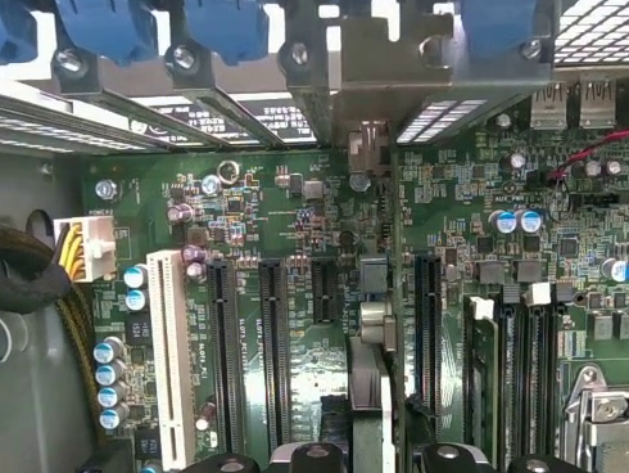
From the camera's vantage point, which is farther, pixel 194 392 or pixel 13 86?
pixel 194 392

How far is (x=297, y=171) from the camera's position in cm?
20.0

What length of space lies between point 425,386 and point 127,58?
0.536 ft

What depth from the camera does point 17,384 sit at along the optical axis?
0.175 meters

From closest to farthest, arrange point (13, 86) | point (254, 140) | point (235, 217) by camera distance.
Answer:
point (13, 86)
point (254, 140)
point (235, 217)

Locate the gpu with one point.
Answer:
(371,433)

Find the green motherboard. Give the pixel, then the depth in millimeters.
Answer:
[286,196], 201 millimeters

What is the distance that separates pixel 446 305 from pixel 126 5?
0.159m

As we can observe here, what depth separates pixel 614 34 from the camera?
0.125 meters

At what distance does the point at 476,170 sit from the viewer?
19.6 cm

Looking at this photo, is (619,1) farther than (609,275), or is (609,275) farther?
(609,275)

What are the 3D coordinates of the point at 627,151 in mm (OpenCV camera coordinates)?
(123, -34, 191)

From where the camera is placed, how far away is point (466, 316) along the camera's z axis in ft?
0.649

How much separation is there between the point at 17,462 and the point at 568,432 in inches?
8.13

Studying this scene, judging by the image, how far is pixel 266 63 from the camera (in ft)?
0.300

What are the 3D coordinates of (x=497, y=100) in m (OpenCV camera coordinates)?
(0.038, -0.028, 0.103)

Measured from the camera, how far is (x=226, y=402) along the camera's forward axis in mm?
207

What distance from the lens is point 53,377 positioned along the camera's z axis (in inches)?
7.65

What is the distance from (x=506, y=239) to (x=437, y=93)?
11.9 cm
